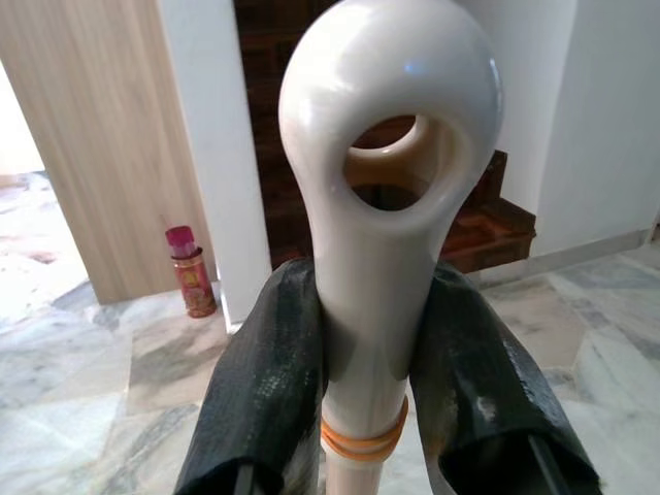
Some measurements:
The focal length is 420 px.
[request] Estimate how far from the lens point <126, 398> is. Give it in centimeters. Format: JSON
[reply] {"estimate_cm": 115.1}
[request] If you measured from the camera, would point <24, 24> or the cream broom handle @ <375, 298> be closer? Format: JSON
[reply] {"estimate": "cream broom handle @ <375, 298>"}
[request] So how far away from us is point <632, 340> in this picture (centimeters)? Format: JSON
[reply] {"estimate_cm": 122.8}
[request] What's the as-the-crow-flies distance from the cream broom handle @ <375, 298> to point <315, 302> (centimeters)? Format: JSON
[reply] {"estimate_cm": 1.1}
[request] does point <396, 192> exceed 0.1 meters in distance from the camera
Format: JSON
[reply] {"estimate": false}
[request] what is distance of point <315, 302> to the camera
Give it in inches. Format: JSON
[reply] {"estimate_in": 2.9}
